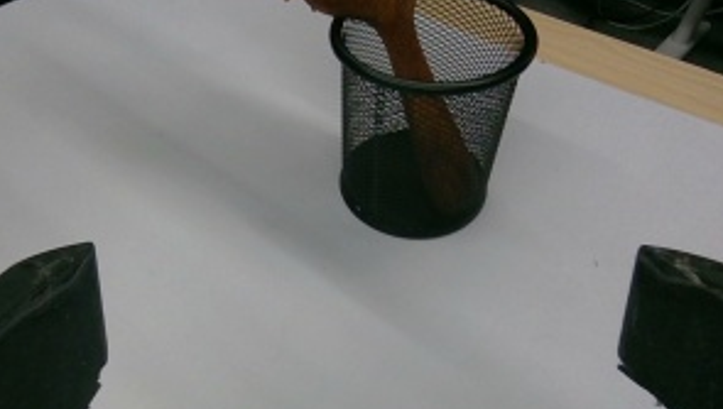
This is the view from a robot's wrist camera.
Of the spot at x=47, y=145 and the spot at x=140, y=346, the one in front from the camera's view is the spot at x=140, y=346.
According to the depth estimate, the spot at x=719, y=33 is 158.3 cm from the camera.
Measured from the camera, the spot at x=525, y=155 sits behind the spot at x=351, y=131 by 7.1 cm.
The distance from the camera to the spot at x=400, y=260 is 27.4 cm.
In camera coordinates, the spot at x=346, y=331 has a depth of 24.5 cm.
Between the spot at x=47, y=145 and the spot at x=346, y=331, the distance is 23.4 cm.
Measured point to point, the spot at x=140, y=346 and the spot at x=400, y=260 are 13.3 cm apart.
